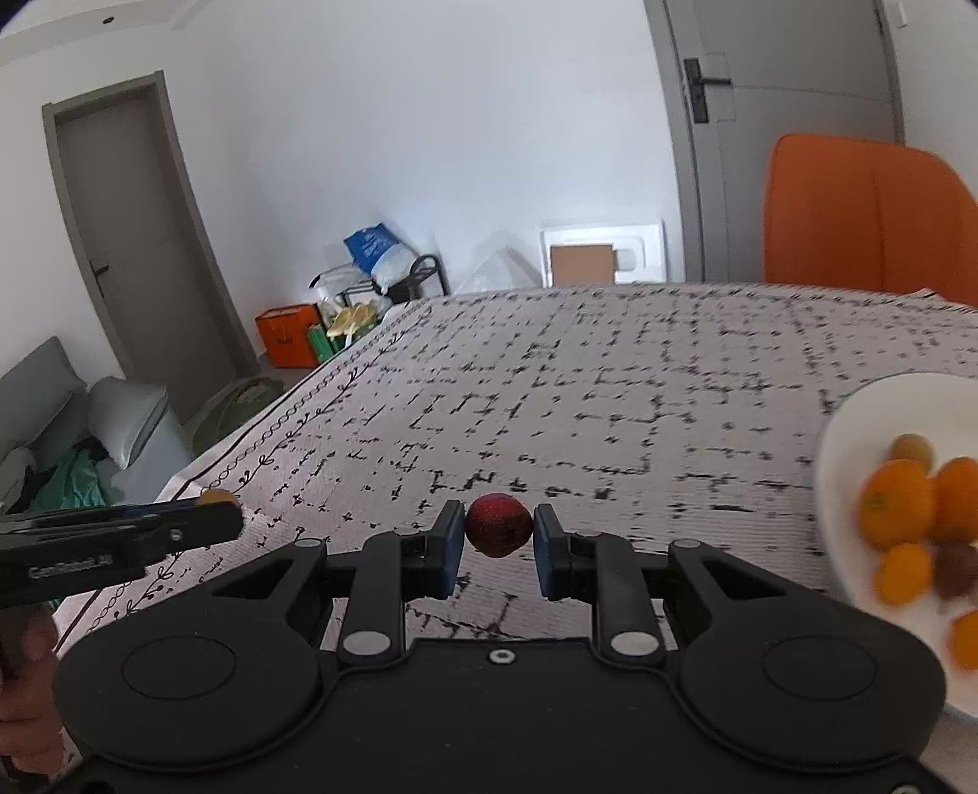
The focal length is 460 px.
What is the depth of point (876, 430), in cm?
17.1
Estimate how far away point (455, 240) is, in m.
1.86
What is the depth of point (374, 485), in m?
0.26
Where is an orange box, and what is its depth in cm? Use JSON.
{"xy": [283, 326], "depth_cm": 230.5}
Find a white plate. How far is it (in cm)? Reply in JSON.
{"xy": [847, 453], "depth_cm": 16.3}
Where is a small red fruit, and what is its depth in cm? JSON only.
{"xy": [497, 522], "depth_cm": 12.6}
